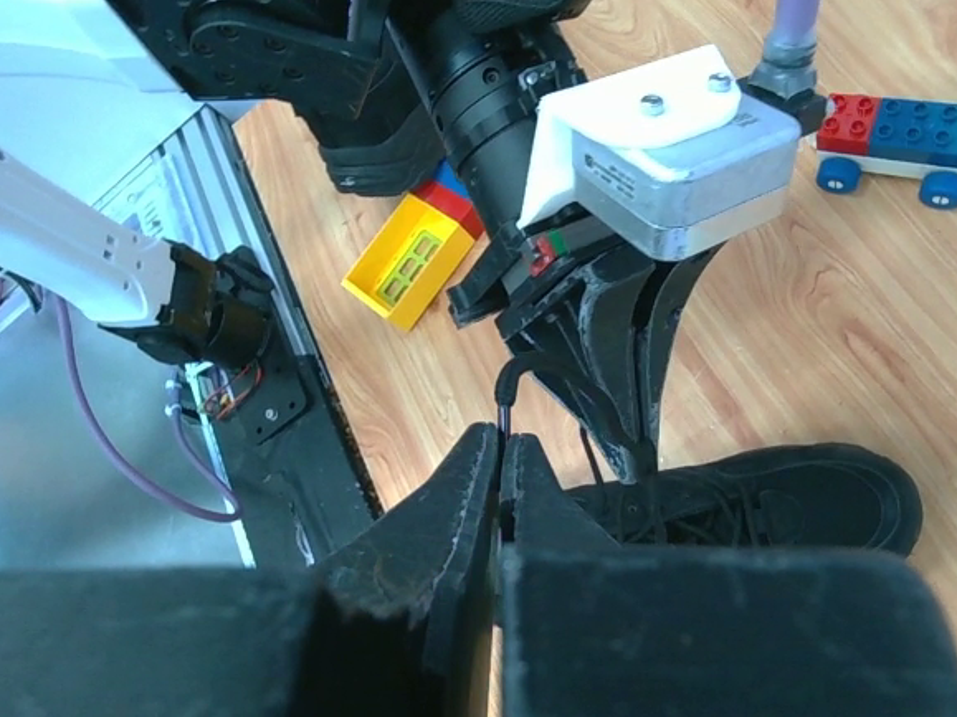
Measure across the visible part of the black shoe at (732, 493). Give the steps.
Real size ≈ 18.0 cm
Opposite edges: (582, 487), (919, 501)
Apparent size = √((919 − 582)² + (501 − 487)²) = 337 px
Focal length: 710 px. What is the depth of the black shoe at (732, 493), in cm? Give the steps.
Distance from the camera = focal length × real size / apparent size = 710 × 18.0 / 337 = 37.9 cm
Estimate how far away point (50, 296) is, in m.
0.817
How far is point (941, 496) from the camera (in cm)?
41.4
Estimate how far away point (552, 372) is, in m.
0.282
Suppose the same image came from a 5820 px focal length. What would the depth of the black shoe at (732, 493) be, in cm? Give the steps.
Distance from the camera = focal length × real size / apparent size = 5820 × 18.0 / 337 = 310.9 cm
